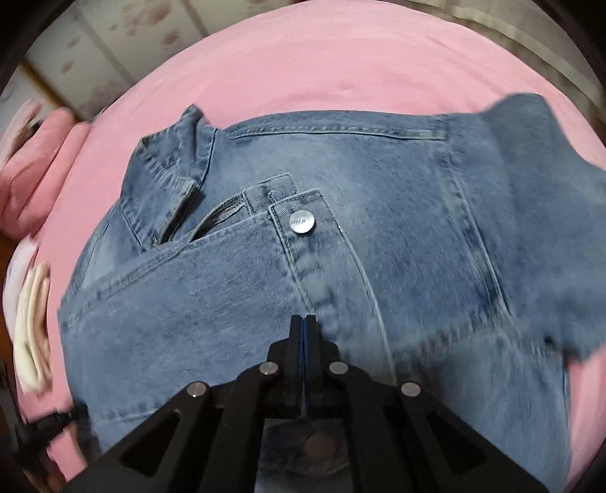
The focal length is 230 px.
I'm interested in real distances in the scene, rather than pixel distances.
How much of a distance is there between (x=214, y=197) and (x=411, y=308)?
0.494ft

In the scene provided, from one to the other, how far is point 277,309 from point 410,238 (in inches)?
3.31

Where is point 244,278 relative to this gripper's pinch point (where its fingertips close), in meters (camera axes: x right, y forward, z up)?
(-0.035, 0.001, 0.026)

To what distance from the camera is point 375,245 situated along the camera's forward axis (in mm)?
125

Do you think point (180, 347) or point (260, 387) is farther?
point (180, 347)

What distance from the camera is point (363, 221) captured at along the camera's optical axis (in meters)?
0.131

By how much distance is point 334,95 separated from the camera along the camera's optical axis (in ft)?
0.623

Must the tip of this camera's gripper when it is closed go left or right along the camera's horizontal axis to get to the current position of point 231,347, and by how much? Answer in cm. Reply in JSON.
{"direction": "left", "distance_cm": 4.1}

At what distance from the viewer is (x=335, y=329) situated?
0.367 feet

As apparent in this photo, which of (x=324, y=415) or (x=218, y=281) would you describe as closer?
(x=324, y=415)

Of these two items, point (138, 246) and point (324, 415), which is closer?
point (324, 415)

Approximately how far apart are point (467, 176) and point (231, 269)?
0.172 m

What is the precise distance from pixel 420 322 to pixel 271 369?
7.9cm

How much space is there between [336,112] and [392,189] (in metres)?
0.090

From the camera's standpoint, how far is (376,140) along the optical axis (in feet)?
0.492

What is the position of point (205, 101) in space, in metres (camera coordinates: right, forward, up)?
(-0.144, 0.263, 0.233)

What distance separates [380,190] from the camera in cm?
13.6

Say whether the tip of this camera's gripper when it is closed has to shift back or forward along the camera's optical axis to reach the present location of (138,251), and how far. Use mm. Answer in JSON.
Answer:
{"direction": "forward", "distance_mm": 27}

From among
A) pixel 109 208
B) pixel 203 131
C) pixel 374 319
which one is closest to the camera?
pixel 374 319

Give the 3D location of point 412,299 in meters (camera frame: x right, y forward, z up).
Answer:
(0.058, 0.112, -0.021)

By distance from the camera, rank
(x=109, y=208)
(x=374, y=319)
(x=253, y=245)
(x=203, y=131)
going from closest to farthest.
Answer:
(x=374, y=319) < (x=253, y=245) < (x=203, y=131) < (x=109, y=208)

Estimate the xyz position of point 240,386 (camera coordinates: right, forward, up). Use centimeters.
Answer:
(-2.0, 6.6, -4.1)

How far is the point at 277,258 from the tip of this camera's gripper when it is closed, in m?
0.041

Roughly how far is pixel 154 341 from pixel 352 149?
0.623 feet

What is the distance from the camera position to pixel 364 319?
0.368 feet

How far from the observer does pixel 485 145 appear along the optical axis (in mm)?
126

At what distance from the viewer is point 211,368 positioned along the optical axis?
11.5 cm
